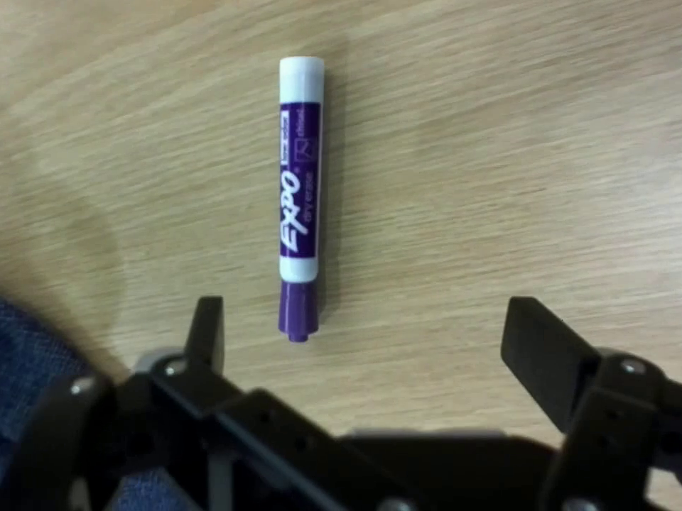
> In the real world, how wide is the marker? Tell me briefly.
Probably around 0.6 inches.
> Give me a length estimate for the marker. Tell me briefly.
I'd put the marker at 4.7 inches.
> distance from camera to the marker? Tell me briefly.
Close to 8.1 inches.
